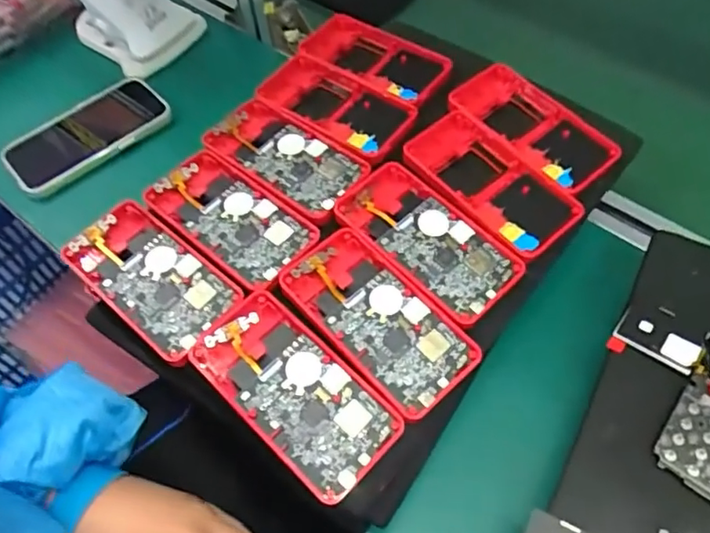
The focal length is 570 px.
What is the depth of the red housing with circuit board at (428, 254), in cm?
37.8
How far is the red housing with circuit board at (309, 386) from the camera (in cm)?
32.6
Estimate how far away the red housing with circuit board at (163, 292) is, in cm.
36.7
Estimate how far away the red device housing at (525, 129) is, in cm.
42.4
